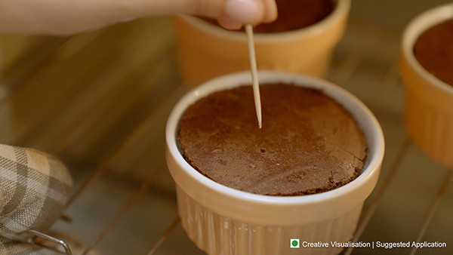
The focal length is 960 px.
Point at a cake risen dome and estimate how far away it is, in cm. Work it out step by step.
Location: (278, 145)
Opposite edges: (179, 132), (366, 149)
Size in the image = √((366 - 179)² + (149 - 132)²) = 188 px
True size ≈ 7.8 cm
Depth = focal length × true size / size in the image = 960 × 7.8 / 188 = 39.8 cm
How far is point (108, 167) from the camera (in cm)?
47.9
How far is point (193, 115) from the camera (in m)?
0.412
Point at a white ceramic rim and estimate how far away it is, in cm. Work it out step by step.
Location: (295, 78)
Opposite edges: (167, 125), (383, 143)
Size in the image = √((383 - 167)² + (143 - 125)²) = 217 px
True size ≈ 9.2 cm
Depth = focal length × true size / size in the image = 960 × 9.2 / 217 = 40.7 cm
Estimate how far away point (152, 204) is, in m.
0.461
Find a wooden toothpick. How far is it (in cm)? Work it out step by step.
Location: (254, 72)
Opposite edges: (248, 25), (260, 127)
Size in the image = √((260 - 248)² + (127 - 25)²) = 103 px
True size ≈ 4.1 cm
Depth = focal length × true size / size in the image = 960 × 4.1 / 103 = 38.2 cm
